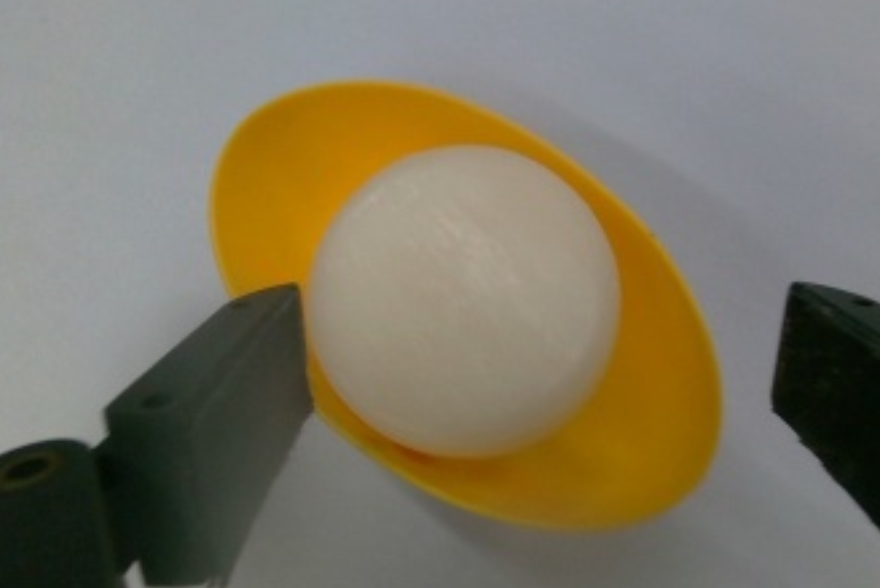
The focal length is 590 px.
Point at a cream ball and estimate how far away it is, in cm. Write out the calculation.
Pixel: (462, 288)
Endpoints: (356, 412), (574, 194)
Span in pixels = sqrt((574 - 356)^2 + (412 - 194)^2) = 308 px
Actual span ≈ 6.5 cm
Distance from the camera = focal length * actual span / span in pixels = 590 * 6.5 / 308 = 12.5 cm
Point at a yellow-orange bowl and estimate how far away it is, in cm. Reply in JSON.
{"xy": [621, 463], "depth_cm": 12.4}
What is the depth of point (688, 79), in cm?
19.3
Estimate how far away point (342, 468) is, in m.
0.173
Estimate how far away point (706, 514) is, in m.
0.157
